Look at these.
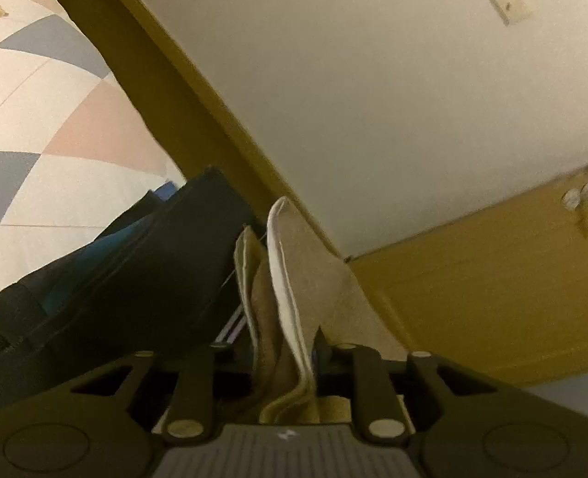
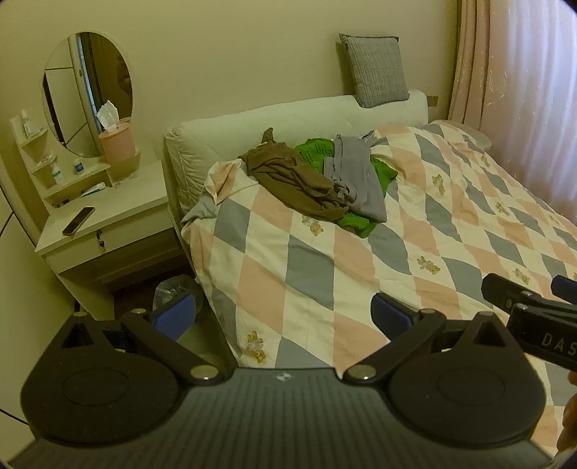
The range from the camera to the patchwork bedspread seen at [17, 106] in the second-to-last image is 20.2 centimetres.
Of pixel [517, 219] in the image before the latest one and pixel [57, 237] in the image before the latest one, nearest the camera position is pixel [57, 237] in the image before the latest one.
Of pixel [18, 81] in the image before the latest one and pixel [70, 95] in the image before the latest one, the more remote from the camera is pixel [70, 95] in the image before the latest one.
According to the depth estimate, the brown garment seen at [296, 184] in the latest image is 77.2 centimetres from the camera.
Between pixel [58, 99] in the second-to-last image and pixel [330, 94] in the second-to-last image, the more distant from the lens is pixel [330, 94] in the second-to-last image.
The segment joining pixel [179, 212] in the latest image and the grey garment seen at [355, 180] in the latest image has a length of 80.5 centimetres.
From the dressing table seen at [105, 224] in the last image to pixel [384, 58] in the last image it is 146.1 centimetres.
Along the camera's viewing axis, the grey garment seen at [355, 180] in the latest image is 77.6 centimetres out.
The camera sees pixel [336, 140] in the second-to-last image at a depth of 110.8 centimetres.
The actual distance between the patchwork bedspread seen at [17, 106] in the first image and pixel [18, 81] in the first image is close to 3.0 centimetres.
